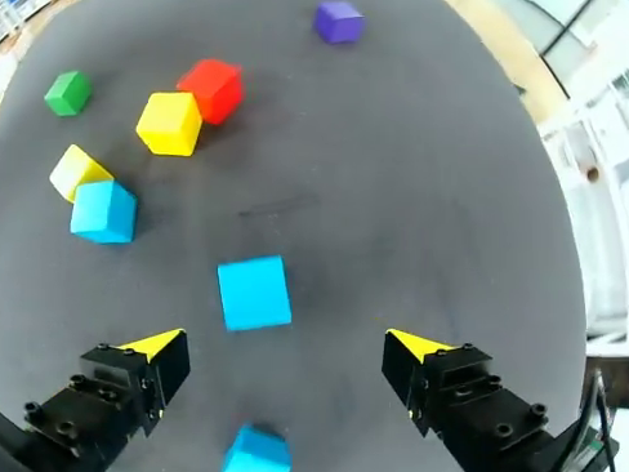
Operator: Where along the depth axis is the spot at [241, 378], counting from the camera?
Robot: About 13.5 centimeters
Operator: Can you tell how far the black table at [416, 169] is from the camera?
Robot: About 17.7 centimeters
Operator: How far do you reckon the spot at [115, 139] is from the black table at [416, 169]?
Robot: About 22.1 centimeters
